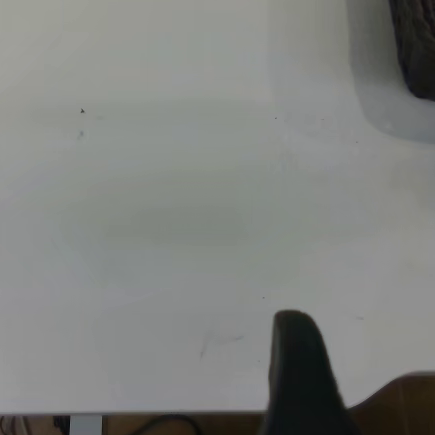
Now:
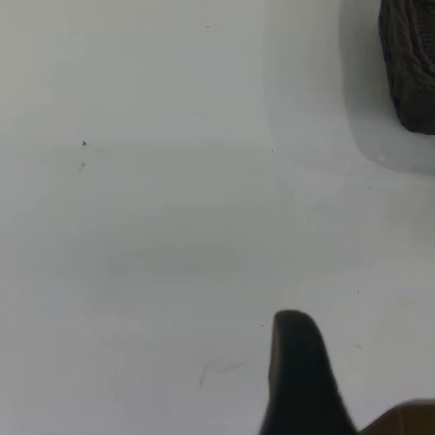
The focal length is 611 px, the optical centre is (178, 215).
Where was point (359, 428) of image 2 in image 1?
[356, 403]
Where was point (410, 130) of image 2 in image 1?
[417, 96]
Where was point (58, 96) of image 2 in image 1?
[55, 60]
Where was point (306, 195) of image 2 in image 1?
[309, 164]
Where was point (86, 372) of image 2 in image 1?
[86, 344]
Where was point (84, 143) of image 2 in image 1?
[82, 111]
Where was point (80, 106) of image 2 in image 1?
[77, 71]
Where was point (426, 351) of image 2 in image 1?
[427, 323]
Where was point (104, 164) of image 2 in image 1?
[103, 132]
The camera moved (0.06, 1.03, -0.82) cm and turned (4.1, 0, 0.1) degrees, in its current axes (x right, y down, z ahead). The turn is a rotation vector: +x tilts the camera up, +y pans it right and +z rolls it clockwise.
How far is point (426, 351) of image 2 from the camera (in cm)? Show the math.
Same point in image 1: (427, 323)
Lens distortion: small
Corrected for the turn = (427, 323) rotated by (-4.1, 0, -0.1) degrees = (431, 368)
Disparity in y = 368 - 351 = 17 px
Pixels from centre = 368 - 215 = 153 px
Depth = (focal length * move down - pixels from centre * move ahead) / disparity = (611 * 1.03 - 153 * (-0.82)) / 17 = (629.33 - (-125.46)) / 17 = 754.79 / 17 = 44.4 cm
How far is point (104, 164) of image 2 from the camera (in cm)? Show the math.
Same point in image 1: (103, 132)
Lens distortion: small
Corrected for the turn = (103, 132) rotated by (-4.1, 0, -0.1) degrees = (103, 176)
Disparity in y = 176 - 164 = 12 px
Pixels from centre = 176 - 215 = -39 px
Depth = (focal length * move down - pixels from centre * move ahead) / disparity = (611 * 1.03 - (-39) * (-0.82)) / 12 = (629.33 - 31.98) / 12 = 597.35 / 12 = 49.8 cm
